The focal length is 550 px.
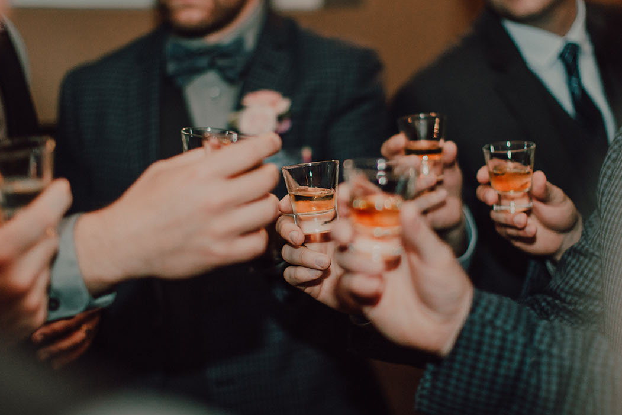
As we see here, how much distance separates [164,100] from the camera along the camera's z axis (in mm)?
2320

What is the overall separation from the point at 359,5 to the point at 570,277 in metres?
2.44

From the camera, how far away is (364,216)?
1173 mm

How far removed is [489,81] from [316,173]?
4.00ft

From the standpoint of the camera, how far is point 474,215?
223 cm

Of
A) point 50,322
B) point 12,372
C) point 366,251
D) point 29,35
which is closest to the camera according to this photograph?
point 366,251

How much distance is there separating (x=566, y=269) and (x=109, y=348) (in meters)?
1.71

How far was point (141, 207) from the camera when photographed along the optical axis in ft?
3.90

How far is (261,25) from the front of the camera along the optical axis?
2.48 m

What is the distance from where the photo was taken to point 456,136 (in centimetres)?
223

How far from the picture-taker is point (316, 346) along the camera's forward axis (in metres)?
2.20

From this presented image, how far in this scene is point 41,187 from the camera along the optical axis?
1.18 meters

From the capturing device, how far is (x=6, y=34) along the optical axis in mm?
1837

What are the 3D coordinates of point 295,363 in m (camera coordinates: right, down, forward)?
(-0.06, 0.61, 2.16)

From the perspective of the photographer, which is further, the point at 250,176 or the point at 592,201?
the point at 592,201

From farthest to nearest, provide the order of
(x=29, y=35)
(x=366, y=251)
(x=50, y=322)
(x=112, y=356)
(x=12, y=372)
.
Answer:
(x=29, y=35) > (x=112, y=356) > (x=50, y=322) > (x=12, y=372) > (x=366, y=251)

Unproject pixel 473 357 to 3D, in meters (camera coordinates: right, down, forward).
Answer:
(0.37, 0.34, 1.27)

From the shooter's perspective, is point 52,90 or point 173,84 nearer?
point 173,84

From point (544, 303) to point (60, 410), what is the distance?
1.50 metres

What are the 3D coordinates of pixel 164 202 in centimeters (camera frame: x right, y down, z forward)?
(-31, -1, 117)

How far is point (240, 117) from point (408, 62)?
1653 mm

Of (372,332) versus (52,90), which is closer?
(372,332)

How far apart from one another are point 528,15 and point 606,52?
0.35 meters
